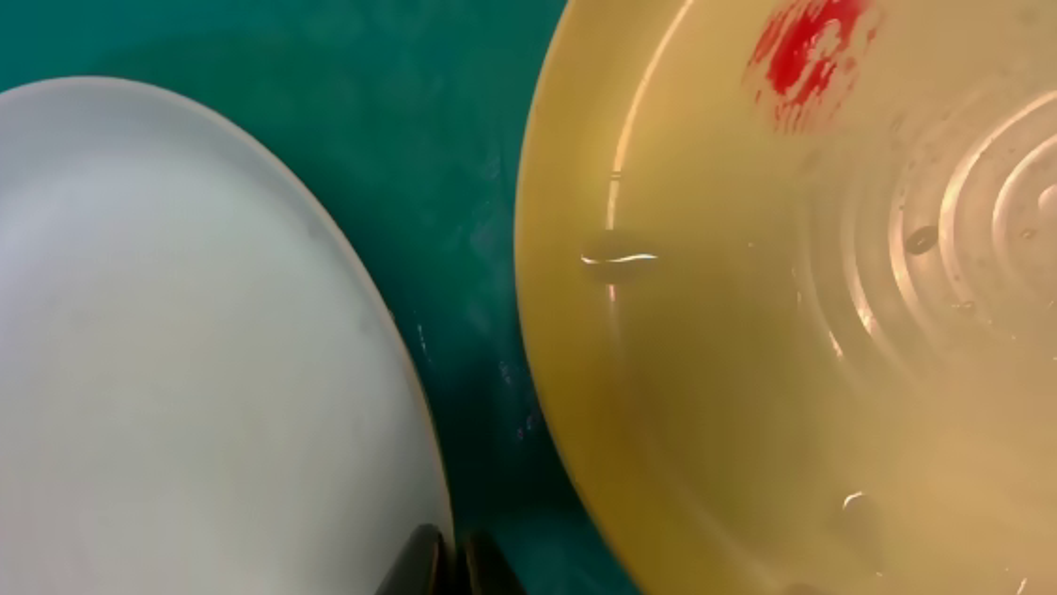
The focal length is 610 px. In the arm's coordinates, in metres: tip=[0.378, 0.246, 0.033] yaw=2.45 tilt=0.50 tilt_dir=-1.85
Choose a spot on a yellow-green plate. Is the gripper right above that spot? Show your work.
Yellow-green plate: pixel (832, 339)
Going straight down, the gripper lands at: (485, 507)
Offset right in the image ≈ 0.064 m
Offset up in the image ≈ 0.035 m
Image right, in the arm's axes = (cos(yaw), sin(yaw)) = (cos(2.45), sin(2.45)) = (-0.770, 0.638)
Image up, in the arm's axes = (-sin(yaw), cos(yaw)) = (-0.638, -0.770)
Move = offset right × image right + offset up × image up = 0.064 × (-0.770, 0.638) + 0.035 × (-0.638, -0.770) = (-0.072, 0.014) m
Target = tip + move = (0.378, 0.246) + (-0.072, 0.014) = (0.306, 0.260) m
Distance to move = √((-0.072)² + 0.014²) = 0.073 m
Lined up (within 0.02 m)? 0.073 ≥ 0.02, so no
